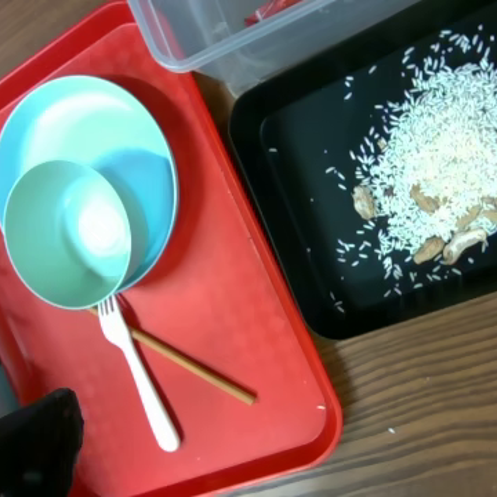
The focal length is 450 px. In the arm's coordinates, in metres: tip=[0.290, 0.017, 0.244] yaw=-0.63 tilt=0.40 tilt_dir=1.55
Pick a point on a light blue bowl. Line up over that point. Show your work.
Light blue bowl: pixel (80, 123)
Spot straight below the gripper: (375, 259)
Error right in the picture ≈ -0.253 m
Error up in the picture ≈ 0.109 m
Picture right, in the arm's axes = (cos(yaw), sin(yaw)) = (cos(-0.63), sin(-0.63)) = (0.808, -0.589)
Picture up, in the arm's axes = (-sin(yaw), cos(yaw)) = (0.589, 0.808)
Move = error right × picture right + error up × picture up = -0.253 × (0.808, -0.589) + 0.109 × (0.589, 0.808) = (-0.140, 0.237) m
Target = tip + move = (0.290, 0.017) + (-0.140, 0.237) = (0.150, 0.254) m
Distance to move = √((-0.140)² + 0.237²) = 0.275 m
Lined up to begin with (within 0.02 m)? 0.275 ≥ 0.02, so no
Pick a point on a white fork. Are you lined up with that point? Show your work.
White fork: pixel (113, 325)
Spot straight below the gripper: (375, 259)
Error right in the picture ≈ -0.227 m
Error up in the picture ≈ -0.066 m
Picture right, in the arm's axes = (cos(yaw), sin(yaw)) = (cos(-0.63), sin(-0.63)) = (0.808, -0.589)
Picture up, in the arm's axes = (-sin(yaw), cos(yaw)) = (0.589, 0.808)
Move = error right × picture right + error up × picture up = -0.227 × (0.808, -0.589) + (-0.066) × (0.589, 0.808) = (-0.222, 0.080) m
Target = tip + move = (0.290, 0.017) + (-0.222, 0.080) = (0.068, 0.097) m
Distance to move = √((-0.222)² + 0.080²) = 0.236 m
Lined up (within 0.02 m)? 0.236 ≥ 0.02, so no
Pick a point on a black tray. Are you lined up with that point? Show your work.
Black tray: pixel (294, 122)
Spot straight below the gripper: (375, 259)
Error right in the picture ≈ -0.063 m
Error up in the picture ≈ 0.104 m
Picture right, in the arm's axes = (cos(yaw), sin(yaw)) = (cos(-0.63), sin(-0.63)) = (0.808, -0.589)
Picture up, in the arm's axes = (-sin(yaw), cos(yaw)) = (0.589, 0.808)
Move = error right × picture right + error up × picture up = -0.063 × (0.808, -0.589) + 0.104 × (0.589, 0.808) = (0.010, 0.121) m
Target = tip + move = (0.290, 0.017) + (0.010, 0.121) = (0.300, 0.138) m
Distance to move = √(0.010² + 0.121²) = 0.121 m
Lined up (within 0.02 m)? 0.121 ≥ 0.02, so no
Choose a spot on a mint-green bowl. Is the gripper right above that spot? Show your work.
Mint-green bowl: pixel (65, 220)
Spot straight below the gripper: (375, 259)
Error right in the picture ≈ -0.272 m
Error up in the picture ≈ 0.025 m
Picture right, in the arm's axes = (cos(yaw), sin(yaw)) = (cos(-0.63), sin(-0.63)) = (0.808, -0.589)
Picture up, in the arm's axes = (-sin(yaw), cos(yaw)) = (0.589, 0.808)
Move = error right × picture right + error up × picture up = -0.272 × (0.808, -0.589) + 0.025 × (0.589, 0.808) = (-0.205, 0.180) m
Target = tip + move = (0.290, 0.017) + (-0.205, 0.180) = (0.085, 0.197) m
Distance to move = √((-0.205)² + 0.180²) = 0.273 m
Lined up (within 0.02 m)? 0.273 ≥ 0.02, so no
